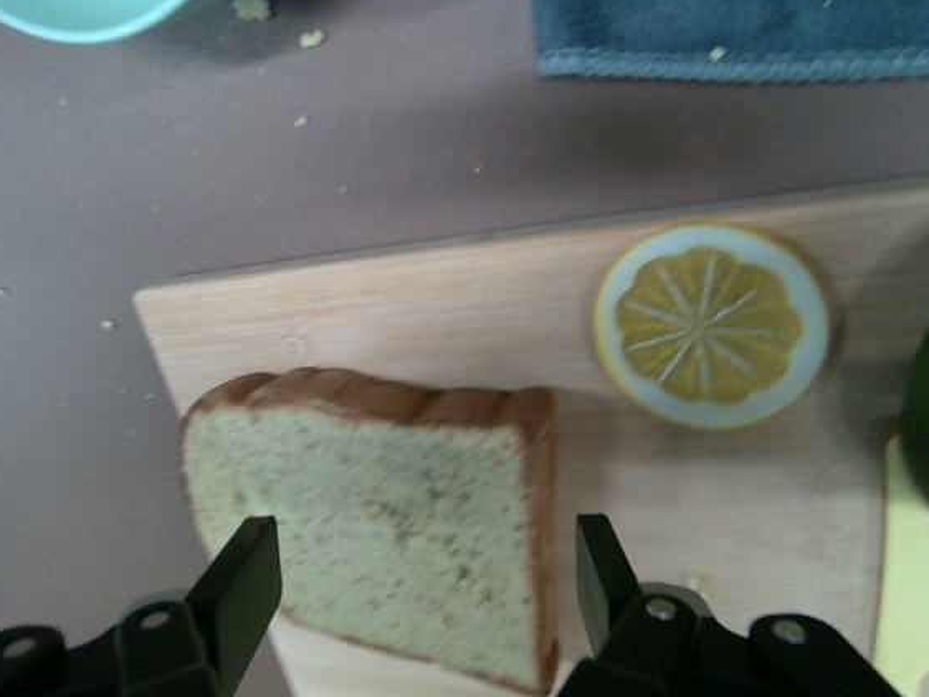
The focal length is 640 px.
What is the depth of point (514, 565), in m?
0.21
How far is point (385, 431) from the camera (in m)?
0.20
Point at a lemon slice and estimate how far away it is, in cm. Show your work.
Location: (711, 324)
Edge pixels: (594, 326), (828, 326)
Apparent size = 828 - 594 = 234 px
Physical size ≈ 5.9 cm
Distance from the camera = focal length · physical size / apparent size = 640 · 5.9 / 234 = 16.1 cm
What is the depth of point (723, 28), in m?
0.15
